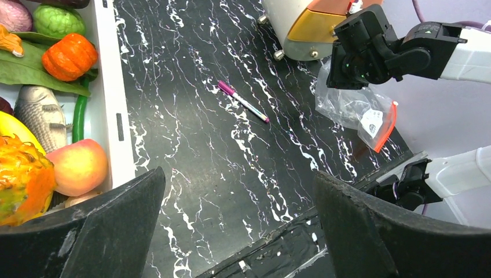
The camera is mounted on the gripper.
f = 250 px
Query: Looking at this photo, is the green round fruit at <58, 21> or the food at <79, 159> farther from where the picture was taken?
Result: green round fruit
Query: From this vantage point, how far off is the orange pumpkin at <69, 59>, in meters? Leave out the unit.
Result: 0.362
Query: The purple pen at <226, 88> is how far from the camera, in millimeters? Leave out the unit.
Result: 556
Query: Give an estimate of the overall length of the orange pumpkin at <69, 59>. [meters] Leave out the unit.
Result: 0.074
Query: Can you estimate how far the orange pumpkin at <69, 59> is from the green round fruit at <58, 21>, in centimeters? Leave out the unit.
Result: 9.2
